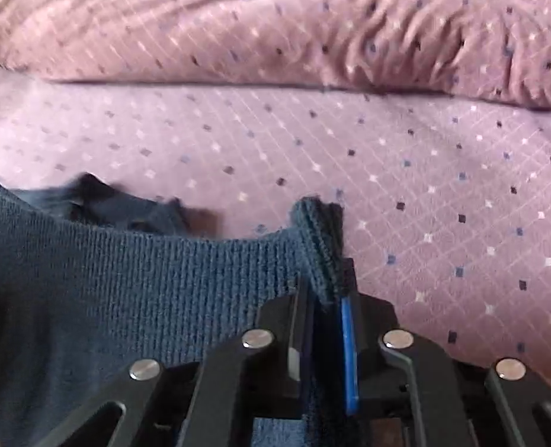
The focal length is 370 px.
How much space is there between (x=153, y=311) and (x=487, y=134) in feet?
1.142

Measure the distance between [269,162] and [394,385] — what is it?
0.927ft

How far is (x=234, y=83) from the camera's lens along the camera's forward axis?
1.370 feet

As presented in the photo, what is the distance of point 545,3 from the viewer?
29.5 cm

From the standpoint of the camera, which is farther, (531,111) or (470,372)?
(531,111)

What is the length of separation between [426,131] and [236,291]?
0.275 metres

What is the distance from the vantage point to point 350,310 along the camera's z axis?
0.090 meters

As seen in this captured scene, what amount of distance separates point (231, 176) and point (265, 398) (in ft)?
0.905

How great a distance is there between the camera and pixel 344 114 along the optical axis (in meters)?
0.364

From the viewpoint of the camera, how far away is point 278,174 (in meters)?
0.324

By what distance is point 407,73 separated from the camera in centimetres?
35.2

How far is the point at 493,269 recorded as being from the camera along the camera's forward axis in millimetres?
237

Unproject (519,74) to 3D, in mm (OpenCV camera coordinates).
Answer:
(256, -152, 296)

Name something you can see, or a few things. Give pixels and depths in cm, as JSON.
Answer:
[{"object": "lilac sheet", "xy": [502, 234], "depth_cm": 25.2}, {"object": "bunched matching duvet", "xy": [324, 21], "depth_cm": 33.6}]

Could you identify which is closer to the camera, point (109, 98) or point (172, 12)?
point (172, 12)

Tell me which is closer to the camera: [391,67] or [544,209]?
[544,209]

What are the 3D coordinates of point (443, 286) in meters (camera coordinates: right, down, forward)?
(0.118, 0.048, 0.239)

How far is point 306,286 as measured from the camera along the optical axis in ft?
0.339
